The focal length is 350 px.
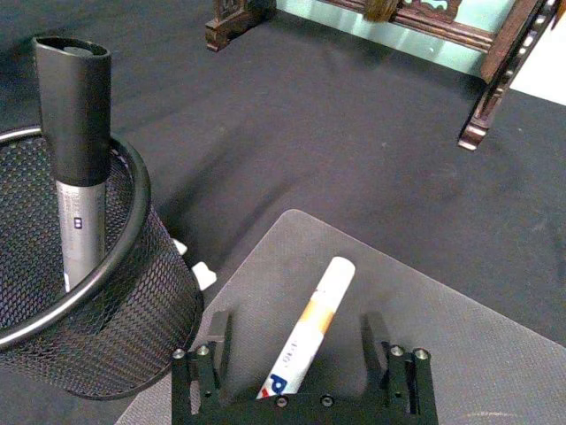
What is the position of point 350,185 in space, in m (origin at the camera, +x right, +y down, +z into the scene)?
(0.048, -0.019, 0.241)

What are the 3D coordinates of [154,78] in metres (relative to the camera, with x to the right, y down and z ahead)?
(-0.115, -0.122, 0.314)

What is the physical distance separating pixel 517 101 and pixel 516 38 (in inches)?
3.32

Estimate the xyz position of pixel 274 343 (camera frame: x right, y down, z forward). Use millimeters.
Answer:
(-3, 67, 179)

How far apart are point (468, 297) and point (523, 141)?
0.494 ft

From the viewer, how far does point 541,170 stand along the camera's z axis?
247 millimetres

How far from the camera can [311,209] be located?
22.9 cm

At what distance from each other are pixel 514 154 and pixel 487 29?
0.105 meters

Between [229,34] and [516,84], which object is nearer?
[516,84]

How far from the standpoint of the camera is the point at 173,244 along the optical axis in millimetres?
158

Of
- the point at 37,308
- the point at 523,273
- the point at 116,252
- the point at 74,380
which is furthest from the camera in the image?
the point at 523,273

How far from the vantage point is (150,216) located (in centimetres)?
12.8

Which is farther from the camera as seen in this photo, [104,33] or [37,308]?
[104,33]

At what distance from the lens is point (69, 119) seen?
0.105 m

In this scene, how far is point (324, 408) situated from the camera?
99 millimetres

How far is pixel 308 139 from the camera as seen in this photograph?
26.8 cm

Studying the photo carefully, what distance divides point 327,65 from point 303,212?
17.3 centimetres

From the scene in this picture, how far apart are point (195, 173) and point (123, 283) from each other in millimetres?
143

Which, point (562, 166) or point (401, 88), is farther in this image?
point (401, 88)

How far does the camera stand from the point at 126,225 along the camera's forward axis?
0.107 meters

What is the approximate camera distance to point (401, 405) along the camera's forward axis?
0.378 ft

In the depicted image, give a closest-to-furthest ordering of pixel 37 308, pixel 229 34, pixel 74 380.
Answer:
1. pixel 74 380
2. pixel 37 308
3. pixel 229 34

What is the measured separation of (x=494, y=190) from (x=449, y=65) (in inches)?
5.91
